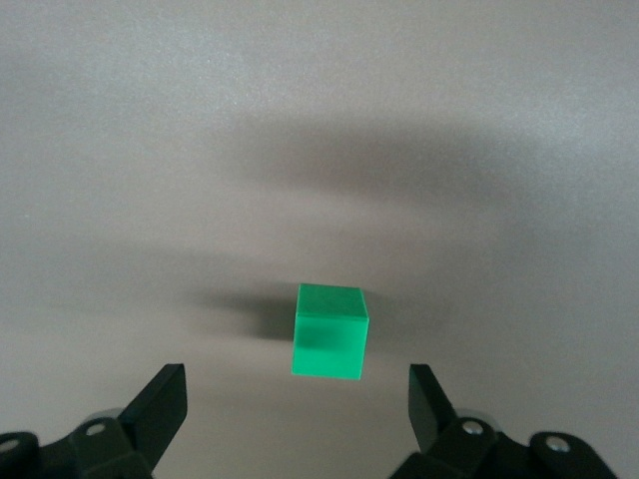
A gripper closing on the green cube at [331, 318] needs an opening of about 1.3 inches.
